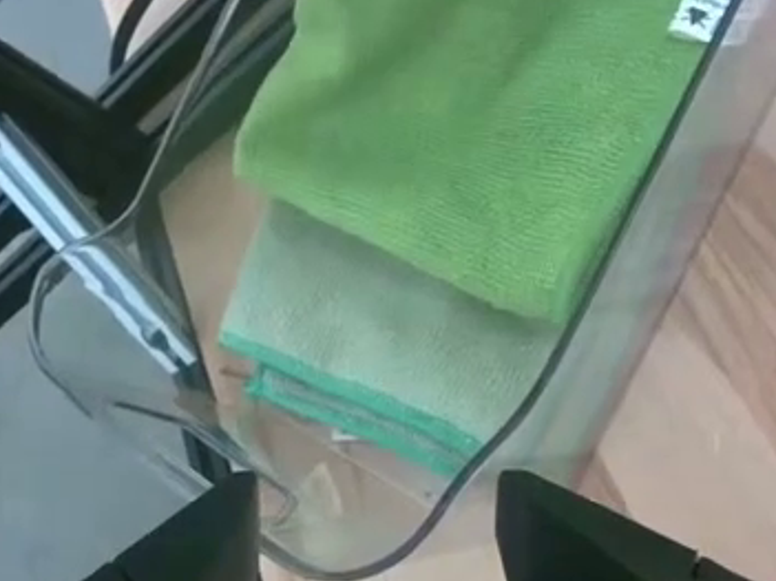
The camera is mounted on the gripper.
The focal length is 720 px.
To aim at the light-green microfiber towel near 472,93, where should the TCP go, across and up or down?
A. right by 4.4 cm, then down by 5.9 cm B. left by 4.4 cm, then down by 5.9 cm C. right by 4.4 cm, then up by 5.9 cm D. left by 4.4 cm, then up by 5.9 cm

C.

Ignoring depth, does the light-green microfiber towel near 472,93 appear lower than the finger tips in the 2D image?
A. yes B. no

B.

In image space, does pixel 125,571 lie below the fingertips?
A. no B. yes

B.

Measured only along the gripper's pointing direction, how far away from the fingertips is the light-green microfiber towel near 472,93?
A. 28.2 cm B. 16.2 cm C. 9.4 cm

B.

